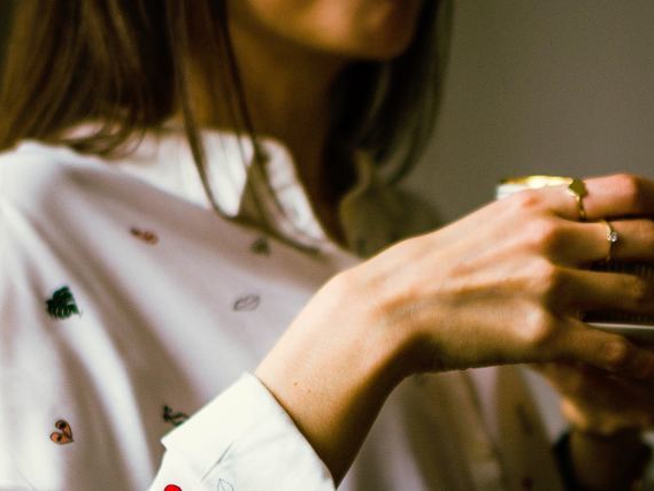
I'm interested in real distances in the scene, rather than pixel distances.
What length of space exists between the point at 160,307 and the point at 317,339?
17cm

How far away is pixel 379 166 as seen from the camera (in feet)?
3.37

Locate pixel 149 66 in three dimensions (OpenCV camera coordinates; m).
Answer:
(-0.12, -0.12, 0.71)

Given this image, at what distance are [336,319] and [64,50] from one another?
13.5 inches

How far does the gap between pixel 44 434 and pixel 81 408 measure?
0.03 meters

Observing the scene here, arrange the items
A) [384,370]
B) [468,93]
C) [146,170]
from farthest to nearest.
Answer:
[468,93] → [146,170] → [384,370]

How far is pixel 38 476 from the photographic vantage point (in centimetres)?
51

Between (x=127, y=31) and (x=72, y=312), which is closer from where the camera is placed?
(x=72, y=312)

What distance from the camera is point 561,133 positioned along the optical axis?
1.80 m

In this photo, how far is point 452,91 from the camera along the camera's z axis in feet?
6.27

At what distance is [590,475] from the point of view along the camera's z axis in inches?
31.8

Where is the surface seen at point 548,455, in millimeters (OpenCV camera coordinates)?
(168, 159, 789)

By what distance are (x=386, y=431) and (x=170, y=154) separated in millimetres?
230

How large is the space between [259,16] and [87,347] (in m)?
0.26

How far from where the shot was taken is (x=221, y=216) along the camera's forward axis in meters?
0.68

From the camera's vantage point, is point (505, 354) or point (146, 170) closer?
point (505, 354)

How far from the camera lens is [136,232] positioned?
635 millimetres

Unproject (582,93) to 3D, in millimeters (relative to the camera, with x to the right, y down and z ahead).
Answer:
(437, -260, 1784)

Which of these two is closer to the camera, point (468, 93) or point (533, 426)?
point (533, 426)

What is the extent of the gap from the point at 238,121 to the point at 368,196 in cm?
20

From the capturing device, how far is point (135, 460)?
0.56 m

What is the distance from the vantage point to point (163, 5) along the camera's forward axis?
2.35 ft

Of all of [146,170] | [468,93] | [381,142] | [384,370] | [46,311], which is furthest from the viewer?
[468,93]
